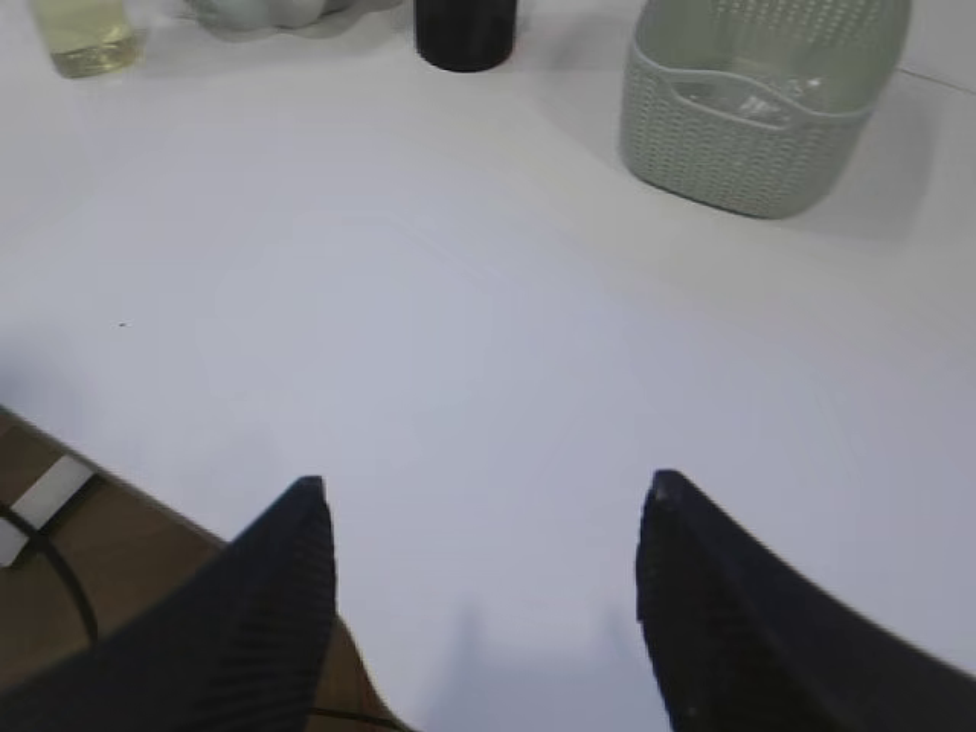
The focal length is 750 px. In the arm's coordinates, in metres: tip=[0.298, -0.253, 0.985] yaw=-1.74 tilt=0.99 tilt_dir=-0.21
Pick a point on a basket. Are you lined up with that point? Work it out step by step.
Basket: at (761, 145)
Going straight down, the gripper lands at: (440, 690)
Error right in the picture ≈ 0.180 m
Error up in the picture ≈ 0.283 m
Picture right, in the arm's axes = (cos(yaw), sin(yaw)) = (cos(-1.74), sin(-1.74)) = (-0.168, -0.986)
Picture up, in the arm's axes = (-sin(yaw), cos(yaw)) = (0.986, -0.168)
Move = error right × picture right + error up × picture up = 0.180 × (-0.168, -0.986) + 0.283 × (0.986, -0.168) = (0.249, -0.225) m
New position = tip + move = (0.298, -0.253) + (0.249, -0.225) = (0.547, -0.478) m
Length of the move = √(0.249² + (-0.225)²) = 0.336 m
Lined up (within 0.02 m)? 0.336 ≥ 0.02, so no
